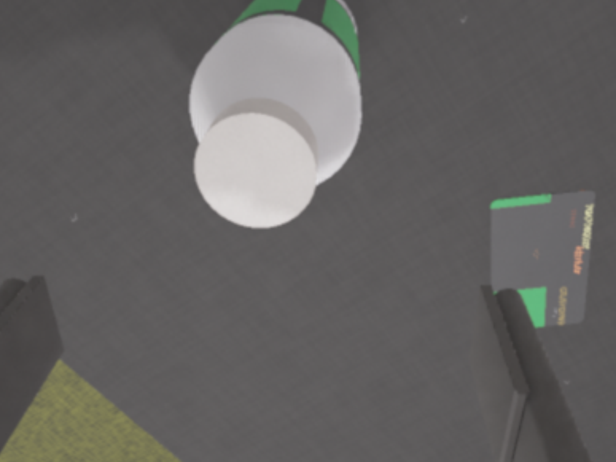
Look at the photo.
Quick one: depth of the bottle near (x=261, y=133)?
(a) 24.2 centimeters
(b) 62.5 centimeters
(c) 15.0 centimeters
(d) 38.9 centimeters
Answer:
(c)
camera-to-card near (x=543, y=252) minus camera-to-surface at (x=308, y=145)?
(a) 34.0 centimeters
(b) 18.4 centimeters
Answer:
(b)
Let me know the depth of the surface at (x=215, y=321).
(a) 182.3 centimeters
(b) 107.2 centimeters
(c) 63.1 centimeters
(d) 37.1 centimeters
Answer:
(d)
depth from camera for the surface at (x=91, y=99)
(a) 241.3 centimeters
(b) 31.3 centimeters
(c) 122.1 centimeters
(d) 61.8 centimeters
Answer:
(b)
Can you measure the card near (x=543, y=252) to the bottle near (x=261, y=133)?
(a) 38.3 centimeters
(b) 14.5 centimeters
(c) 23.5 centimeters
Answer:
(c)
What's the z-distance of the surface at (x=341, y=284) from the camera?
(a) 35.4 centimeters
(b) 18.6 centimeters
(c) 127.9 centimeters
(d) 67.3 centimeters
Answer:
(a)
How long would a straight line from the surface at (x=91, y=99) to the surface at (x=215, y=321) be?
(a) 14.0 centimeters
(b) 21.1 centimeters
Answer:
(a)
Estimate the real-world distance between the surface at (x=449, y=279) and the surface at (x=308, y=145).
(a) 21.8 centimeters
(b) 12.8 centimeters
Answer:
(a)
